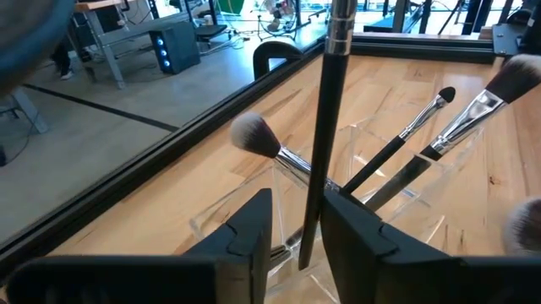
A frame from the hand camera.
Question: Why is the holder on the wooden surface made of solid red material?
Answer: It isn't red; it's clear and see-through.

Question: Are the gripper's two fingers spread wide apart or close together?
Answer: Close together, with a narrow gap.

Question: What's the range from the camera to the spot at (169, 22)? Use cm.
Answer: 305.6

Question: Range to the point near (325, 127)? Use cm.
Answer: 8.1

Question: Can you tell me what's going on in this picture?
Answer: A black two-fingered gripper is positioned around a dark handle above a wooden surface, where makeup brushes sit in a clear holder, with a workshop-like room in the background.

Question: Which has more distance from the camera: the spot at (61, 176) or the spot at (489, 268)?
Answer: spot at (61, 176)

